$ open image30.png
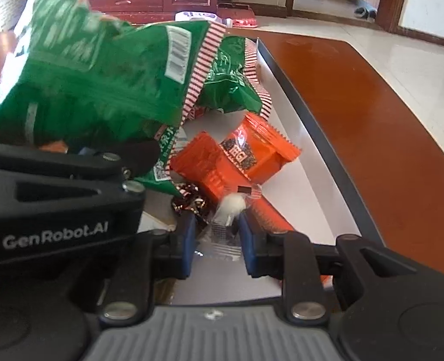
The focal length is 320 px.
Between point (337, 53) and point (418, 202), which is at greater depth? point (337, 53)
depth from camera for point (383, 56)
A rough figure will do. 1784 mm
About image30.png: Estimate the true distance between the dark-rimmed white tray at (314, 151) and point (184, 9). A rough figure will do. 1812 mm
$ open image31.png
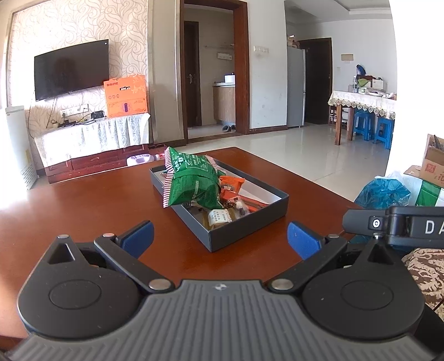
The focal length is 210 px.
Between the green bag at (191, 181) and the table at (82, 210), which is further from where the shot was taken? the table
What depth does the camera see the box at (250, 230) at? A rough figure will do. 345 mm
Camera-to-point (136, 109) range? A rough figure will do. 1830 mm
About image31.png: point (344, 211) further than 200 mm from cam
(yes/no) yes
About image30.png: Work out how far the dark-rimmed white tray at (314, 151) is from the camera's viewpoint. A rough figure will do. 234 mm
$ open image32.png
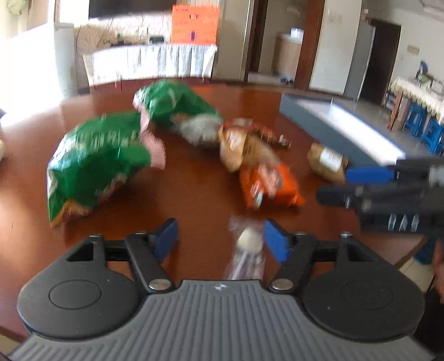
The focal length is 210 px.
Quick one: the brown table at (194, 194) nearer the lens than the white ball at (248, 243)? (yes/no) no
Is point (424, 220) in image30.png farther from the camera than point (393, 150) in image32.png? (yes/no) no
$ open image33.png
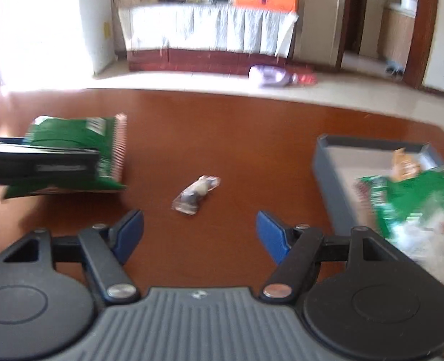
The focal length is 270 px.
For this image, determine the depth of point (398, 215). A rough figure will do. 179 mm
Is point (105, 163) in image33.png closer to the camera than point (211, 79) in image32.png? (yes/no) yes
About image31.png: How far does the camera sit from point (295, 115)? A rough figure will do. 3596 mm
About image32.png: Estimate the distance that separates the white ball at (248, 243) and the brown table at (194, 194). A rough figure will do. 77 mm
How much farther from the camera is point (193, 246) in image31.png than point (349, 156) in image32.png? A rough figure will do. 49 mm
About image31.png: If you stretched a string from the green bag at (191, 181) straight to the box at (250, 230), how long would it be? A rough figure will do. 129 mm
